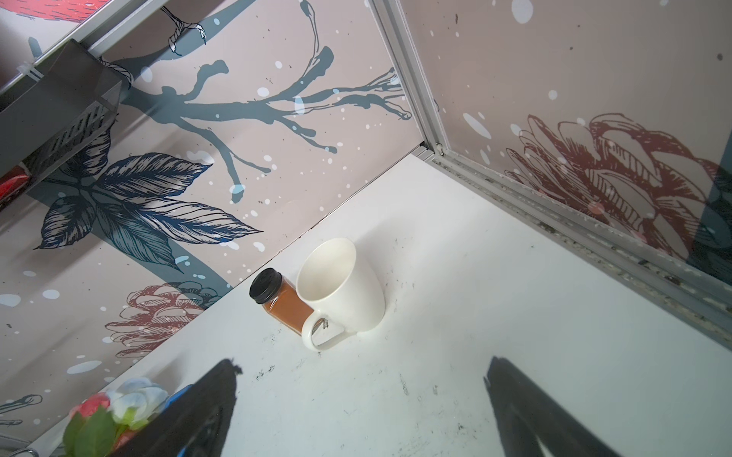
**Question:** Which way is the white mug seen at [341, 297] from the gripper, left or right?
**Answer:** Left

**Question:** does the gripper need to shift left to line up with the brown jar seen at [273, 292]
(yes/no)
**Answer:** Yes

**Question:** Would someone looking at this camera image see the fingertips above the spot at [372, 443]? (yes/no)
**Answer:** Yes

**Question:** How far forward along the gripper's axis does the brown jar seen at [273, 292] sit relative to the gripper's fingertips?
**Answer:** 0.189 meters

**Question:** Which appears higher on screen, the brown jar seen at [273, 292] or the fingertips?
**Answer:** The brown jar seen at [273, 292]

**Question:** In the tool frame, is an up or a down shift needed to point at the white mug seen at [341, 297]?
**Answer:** Down

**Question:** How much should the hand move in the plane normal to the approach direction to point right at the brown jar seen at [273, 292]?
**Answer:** Left: 0.116 meters and down: 0.126 meters

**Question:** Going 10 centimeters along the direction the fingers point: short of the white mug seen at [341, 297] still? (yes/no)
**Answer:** Yes

